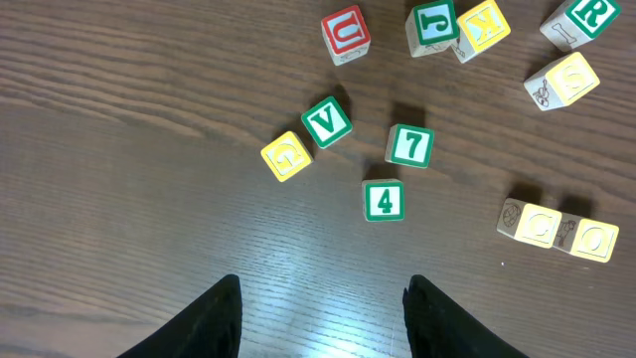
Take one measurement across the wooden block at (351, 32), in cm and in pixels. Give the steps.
True size ≈ 3.2 cm
Opposite edges: (326, 43), (366, 27)
Size in pixels = √((366 − 326)² + (43 − 27)²) = 43 px
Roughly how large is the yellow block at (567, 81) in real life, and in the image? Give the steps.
True size ≈ 2.9 cm
Opposite edges: (555, 90), (589, 66)
Size in pixels = √((589 − 555)² + (90 − 66)²) = 42 px
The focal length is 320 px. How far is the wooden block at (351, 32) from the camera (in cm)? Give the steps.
Depth = focal length × true size / size in pixels = 320 × 3.2 / 43 = 23.8 cm
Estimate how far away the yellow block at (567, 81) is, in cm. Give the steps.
Depth = focal length × true size / size in pixels = 320 × 2.9 / 42 = 22.1 cm
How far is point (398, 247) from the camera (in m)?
0.285
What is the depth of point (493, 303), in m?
0.285
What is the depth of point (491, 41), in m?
0.240
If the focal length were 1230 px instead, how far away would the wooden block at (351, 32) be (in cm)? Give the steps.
Depth = focal length × true size / size in pixels = 1230 × 3.2 / 43 = 91.5 cm
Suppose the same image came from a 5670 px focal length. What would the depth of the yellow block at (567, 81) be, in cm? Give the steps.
Depth = focal length × true size / size in pixels = 5670 × 2.9 / 42 = 391.5 cm
